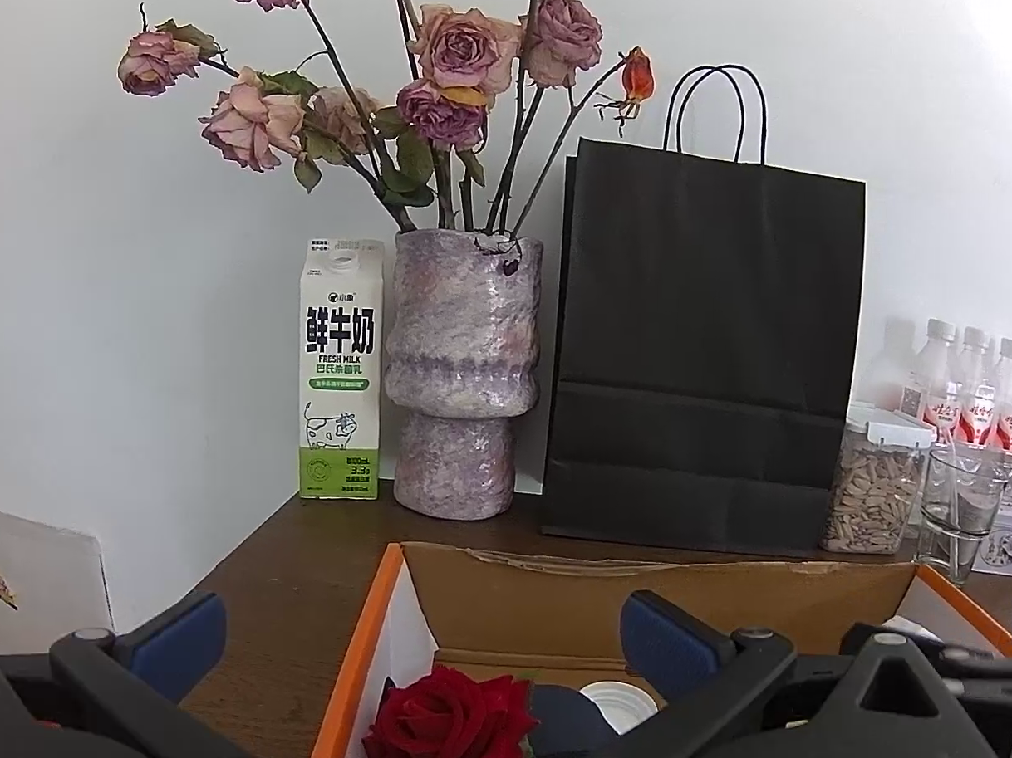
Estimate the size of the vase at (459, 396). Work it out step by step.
Physical size ≈ 23.9 cm
Edge pixels: (453, 519), (468, 233)
Size in the image = √((468 - 453)² + (519 - 233)²) = 286 px
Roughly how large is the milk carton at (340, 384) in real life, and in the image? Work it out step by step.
Physical size ≈ 23.4 cm
Edge pixels: (339, 497), (342, 240)
Size in the image = √((342 - 339)² + (497 - 240)²) = 257 px
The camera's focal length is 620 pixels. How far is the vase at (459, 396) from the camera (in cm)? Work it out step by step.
Distance from the camera = focal length × physical size / size in the image = 620 × 23.9 / 286 = 51.8 cm
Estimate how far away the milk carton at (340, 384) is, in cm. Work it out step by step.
Distance from the camera = focal length × physical size / size in the image = 620 × 23.4 / 257 = 56.5 cm
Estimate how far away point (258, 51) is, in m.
0.563
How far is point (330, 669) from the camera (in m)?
0.326
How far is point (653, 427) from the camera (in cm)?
48.1
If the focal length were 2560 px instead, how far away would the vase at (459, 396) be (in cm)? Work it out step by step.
Distance from the camera = focal length × physical size / size in the image = 2560 × 23.9 / 286 = 213.9 cm
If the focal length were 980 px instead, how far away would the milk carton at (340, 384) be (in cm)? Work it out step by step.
Distance from the camera = focal length × physical size / size in the image = 980 × 23.4 / 257 = 89.2 cm
